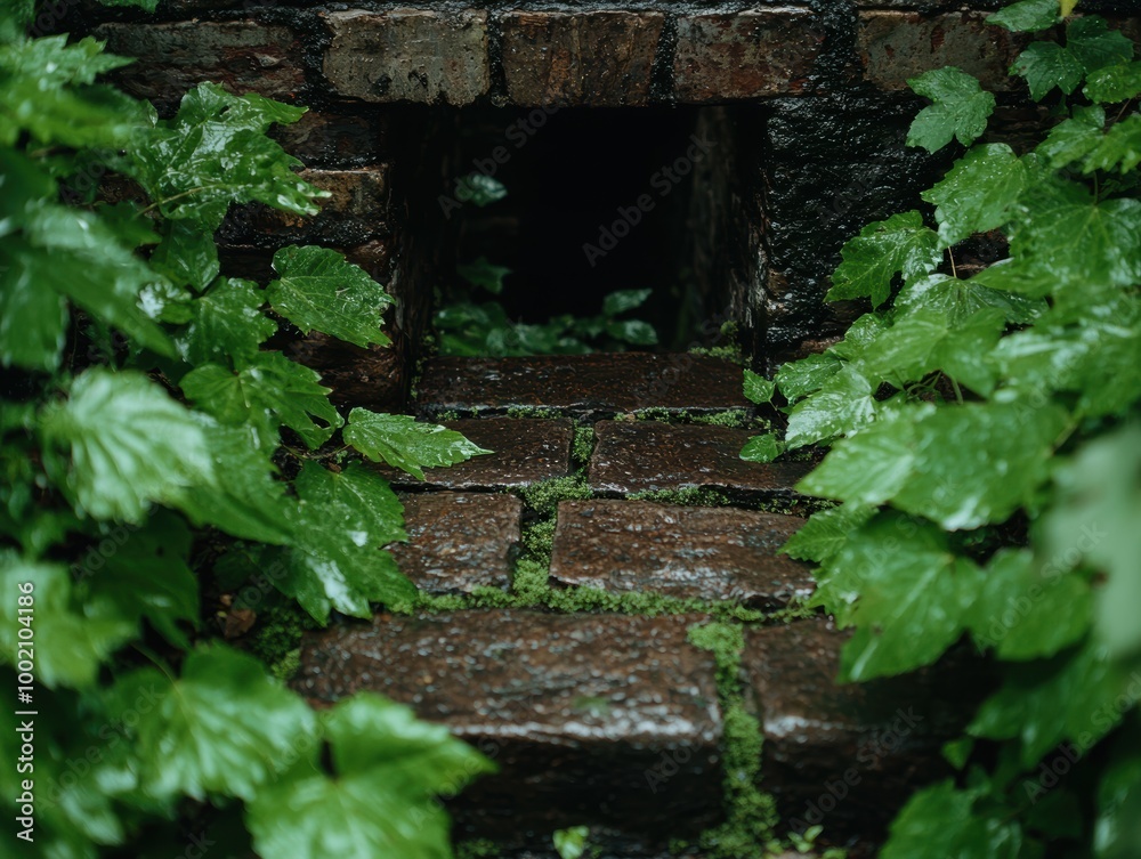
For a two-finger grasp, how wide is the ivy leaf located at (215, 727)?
about 8.2 cm
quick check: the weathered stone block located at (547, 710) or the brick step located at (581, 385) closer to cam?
the weathered stone block
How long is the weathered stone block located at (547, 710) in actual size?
about 22.1 cm
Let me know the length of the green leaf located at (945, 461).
about 11.9 cm
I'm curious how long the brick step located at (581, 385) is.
about 24.2 cm
